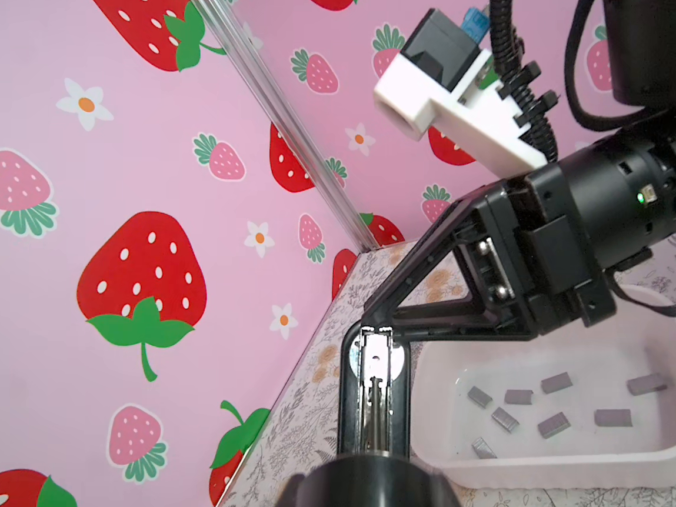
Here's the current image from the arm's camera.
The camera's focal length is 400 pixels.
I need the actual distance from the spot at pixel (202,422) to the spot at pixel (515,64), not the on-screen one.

61 cm or so.

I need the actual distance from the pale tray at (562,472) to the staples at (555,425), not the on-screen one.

8 cm or so.

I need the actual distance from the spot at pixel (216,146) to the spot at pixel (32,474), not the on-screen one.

49 cm or so.

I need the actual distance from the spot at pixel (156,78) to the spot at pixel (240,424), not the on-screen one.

53 cm or so.

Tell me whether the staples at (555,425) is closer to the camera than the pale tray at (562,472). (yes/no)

no

